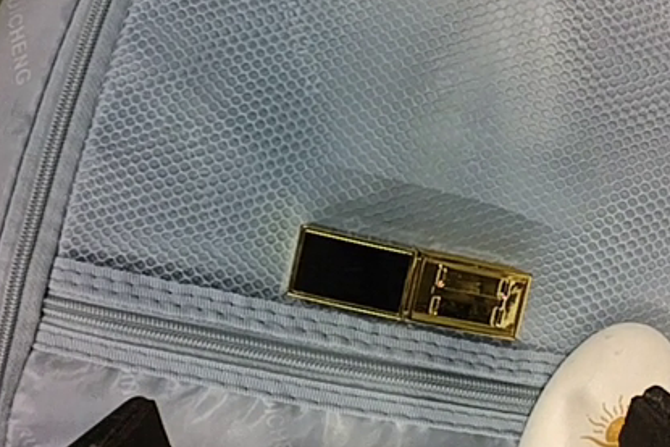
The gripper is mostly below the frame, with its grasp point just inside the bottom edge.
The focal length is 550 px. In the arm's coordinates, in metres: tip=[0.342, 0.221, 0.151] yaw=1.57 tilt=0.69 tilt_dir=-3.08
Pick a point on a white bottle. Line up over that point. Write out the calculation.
White bottle: pixel (588, 428)
Where the gripper would land: (409, 367)
Error right in the image ≈ 0.058 m
Error up in the image ≈ -0.023 m
Image right, in the arm's axes = (cos(yaw), sin(yaw)) = (cos(1.57), sin(1.57)) = (0.001, 1.000)
Image up, in the arm's axes = (-sin(yaw), cos(yaw)) = (-1.000, 0.001)
Move = error right * image right + error up * image up = 0.058 * (0.001, 1.000) + (-0.023) * (-1.000, 0.001) = (0.023, 0.058) m
Target = tip + move = (0.342, 0.221) + (0.023, 0.058) = (0.365, 0.279) m
Distance to move = sqrt(0.023^2 + 0.058^2) = 0.062 m
Lined up before moving (within 0.02 m)? 0.062 >= 0.02, so no
